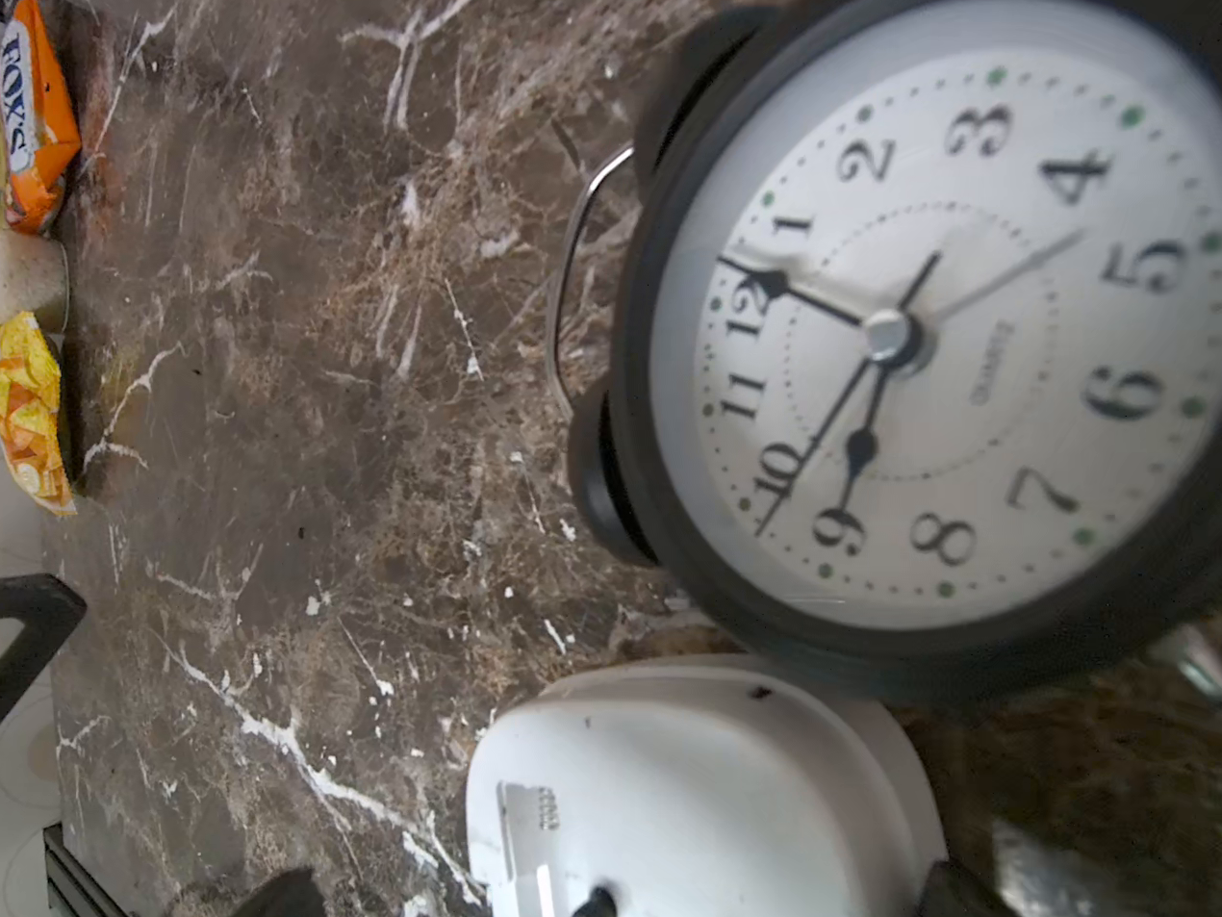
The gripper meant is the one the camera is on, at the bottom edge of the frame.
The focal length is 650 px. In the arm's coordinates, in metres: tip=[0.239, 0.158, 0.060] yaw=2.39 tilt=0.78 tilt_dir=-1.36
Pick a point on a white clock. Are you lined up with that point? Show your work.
White clock: at (707, 861)
Going straight down, the gripper lands at: (673, 863)
Error right in the image ≈ 0.006 m
Error up in the image ≈ 0.002 m
Image right, in the arm's axes = (cos(yaw), sin(yaw)) = (cos(2.39), sin(2.39)) = (-0.731, 0.683)
Image up, in the arm's axes = (-sin(yaw), cos(yaw)) = (-0.683, -0.731)
Move = error right × image right + error up × image up = 0.006 × (-0.731, 0.683) + 0.002 × (-0.683, -0.731) = (-0.006, 0.003) m
New position = tip + move = (0.239, 0.158) + (-0.006, 0.003) = (0.233, 0.161) m
Distance to move = √((-0.006)² + 0.003²) = 0.007 m
Lined up (within 0.02 m)? 0.007 < 0.02, so yes
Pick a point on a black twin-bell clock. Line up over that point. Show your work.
Black twin-bell clock: at (987, 332)
Going straight down, the gripper lands at: (673, 863)
Error right in the image ≈ 0.042 m
Error up in the image ≈ 0.074 m
Image right, in the arm's axes = (cos(yaw), sin(yaw)) = (cos(2.39), sin(2.39)) = (-0.731, 0.683)
Image up, in the arm's axes = (-sin(yaw), cos(yaw)) = (-0.683, -0.731)
Move = error right × image right + error up × image up = 0.042 × (-0.731, 0.683) + 0.074 × (-0.683, -0.731) = (-0.081, -0.025) m
New position = tip + move = (0.239, 0.158) + (-0.081, -0.025) = (0.158, 0.133) m
Distance to move = √((-0.081)² + (-0.025)²) = 0.085 m
Lined up before moving (within 0.02 m)? 0.085 ≥ 0.02, so no
